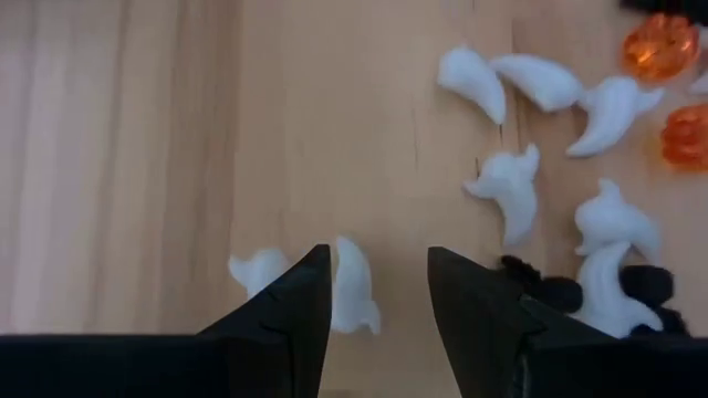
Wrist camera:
Which way should a wrist camera swing, right or left, to re-center its view from the orange pumpkin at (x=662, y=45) to the white ghost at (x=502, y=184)? -> left
Which side edge of the image is the white ghost not nearer to than the orange pumpkin, left or right? -> right
